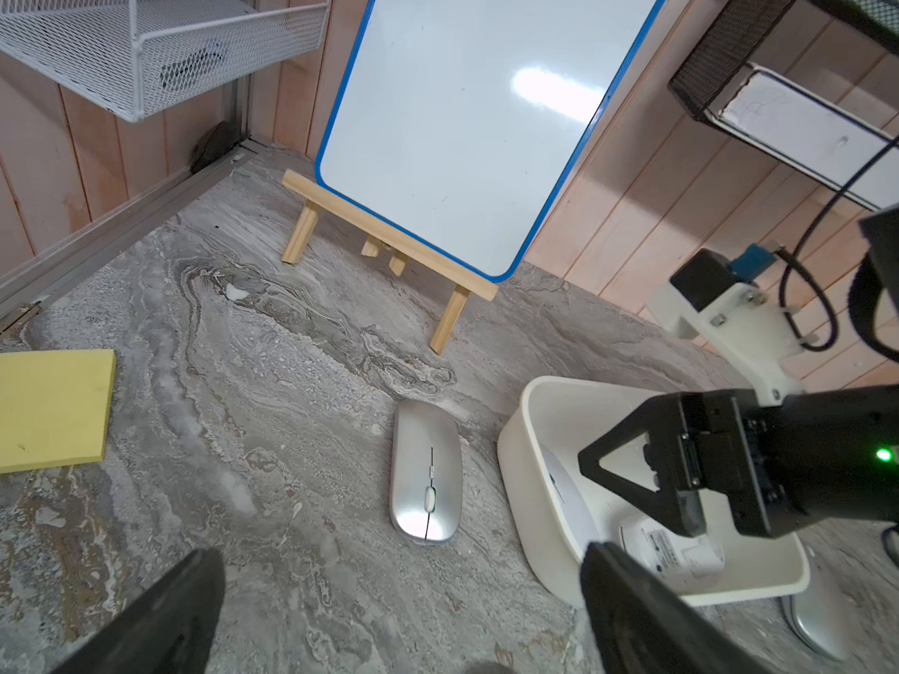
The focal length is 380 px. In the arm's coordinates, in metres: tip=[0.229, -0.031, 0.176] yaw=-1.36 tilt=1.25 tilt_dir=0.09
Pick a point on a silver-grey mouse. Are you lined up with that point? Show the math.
Silver-grey mouse: at (425, 465)
Spot straight below the gripper: (301, 654)
Gap right in the picture ≈ 0.068 m
Gap up in the picture ≈ 0.103 m
Picture right, in the arm's axes = (cos(yaw), sin(yaw)) = (cos(-1.36), sin(-1.36)) = (0.209, -0.978)
Picture up, in the arm's axes = (-sin(yaw), cos(yaw)) = (0.978, 0.209)
Move = gap right × picture right + gap up × picture up = 0.068 × (0.209, -0.978) + 0.103 × (0.978, 0.209) = (0.115, -0.045) m
Target = tip + move = (0.229, -0.031) + (0.115, -0.045) = (0.344, -0.076) m
Length of the move = √(0.115² + (-0.045)²) = 0.123 m
Lined up (within 0.02 m)? 0.123 ≥ 0.02, so no
